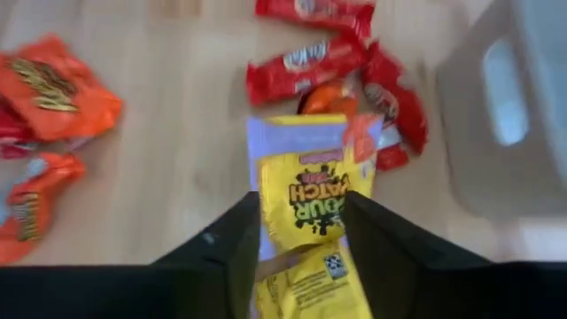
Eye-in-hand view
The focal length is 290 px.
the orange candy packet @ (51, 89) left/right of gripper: left
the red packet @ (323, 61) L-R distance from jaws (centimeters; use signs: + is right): +1.7
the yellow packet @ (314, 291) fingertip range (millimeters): 71
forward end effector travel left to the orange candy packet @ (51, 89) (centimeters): 8.0
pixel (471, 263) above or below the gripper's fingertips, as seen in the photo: below
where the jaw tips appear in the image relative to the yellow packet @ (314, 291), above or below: above
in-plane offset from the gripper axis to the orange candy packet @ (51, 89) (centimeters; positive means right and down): (-15.0, -3.4)
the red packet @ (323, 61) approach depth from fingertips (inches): 4.4
